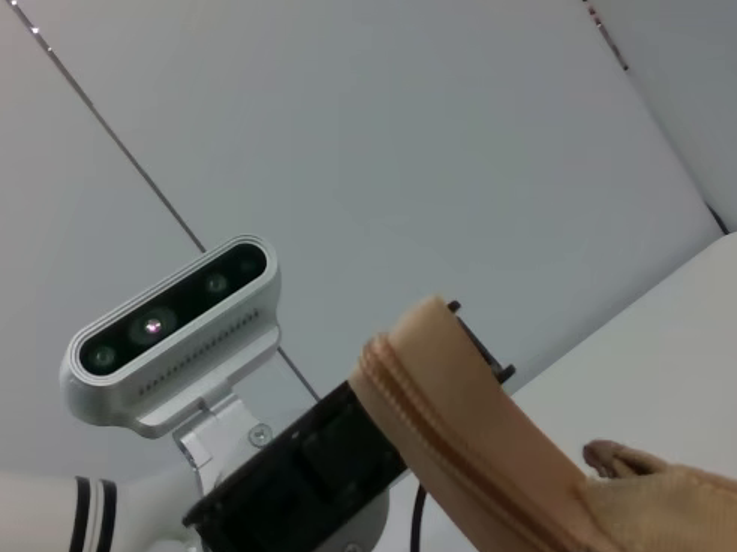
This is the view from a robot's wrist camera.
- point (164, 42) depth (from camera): 75.6 centimetres
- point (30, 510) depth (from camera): 47.4 centimetres
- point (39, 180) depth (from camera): 75.1 centimetres
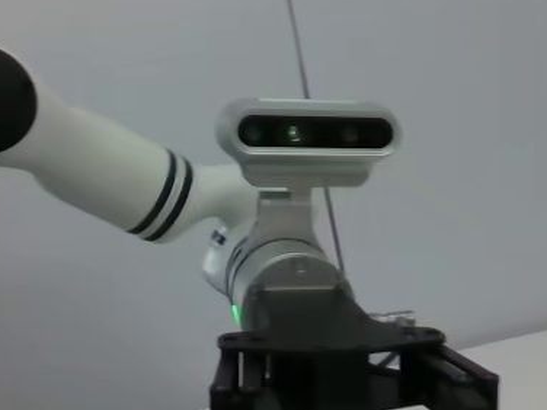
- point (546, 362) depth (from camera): 79.1 centimetres
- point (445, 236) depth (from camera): 90.5 centimetres
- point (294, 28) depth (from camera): 87.1 centimetres
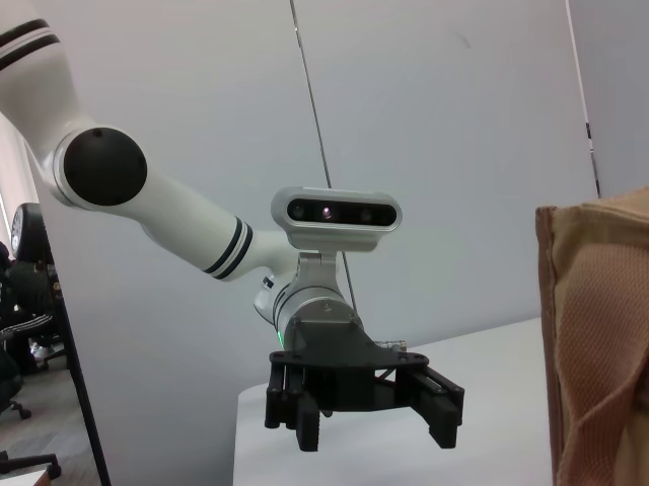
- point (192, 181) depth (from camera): 86.2 centimetres
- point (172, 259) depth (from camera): 86.6 centimetres
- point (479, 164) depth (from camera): 92.8 centimetres
